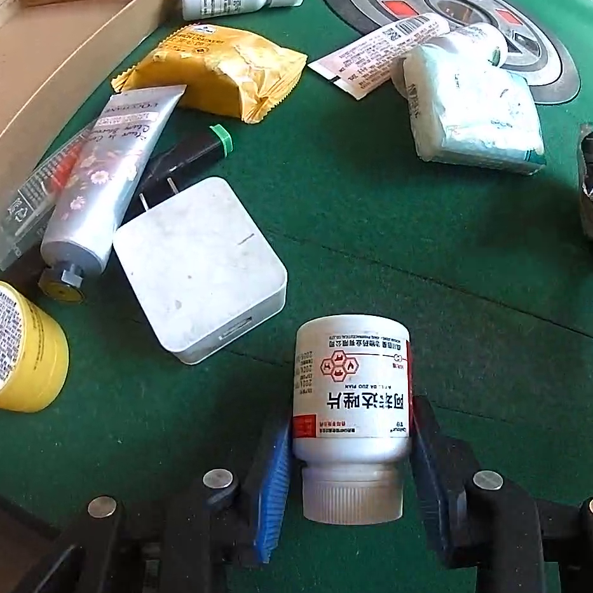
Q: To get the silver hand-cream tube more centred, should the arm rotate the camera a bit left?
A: yes
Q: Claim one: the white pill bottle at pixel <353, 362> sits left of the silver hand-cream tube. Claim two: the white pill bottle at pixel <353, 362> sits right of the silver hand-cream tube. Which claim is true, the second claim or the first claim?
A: the second claim
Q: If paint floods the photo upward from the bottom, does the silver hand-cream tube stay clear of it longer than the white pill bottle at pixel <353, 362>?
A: yes
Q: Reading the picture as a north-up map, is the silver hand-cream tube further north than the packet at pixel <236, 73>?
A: no
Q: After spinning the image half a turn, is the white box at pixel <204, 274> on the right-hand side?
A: yes
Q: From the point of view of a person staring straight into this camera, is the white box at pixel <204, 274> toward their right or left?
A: right
